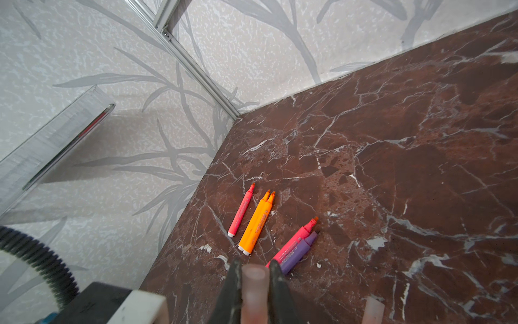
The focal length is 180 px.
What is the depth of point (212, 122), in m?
0.762
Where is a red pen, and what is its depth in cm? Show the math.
Position in the image: (240, 214)
Opposite edges: (230, 236), (254, 183)
Span in the image = √((254 - 230)² + (236 - 183)²) = 58 px
Real span ≈ 12.2 cm
Depth = focal length · real span / span in the image = 180 · 12.2 / 58 = 37.9 cm
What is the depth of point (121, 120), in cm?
55.8
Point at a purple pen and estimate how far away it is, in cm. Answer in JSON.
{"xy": [294, 257], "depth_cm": 26.6}
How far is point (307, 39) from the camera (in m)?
0.466
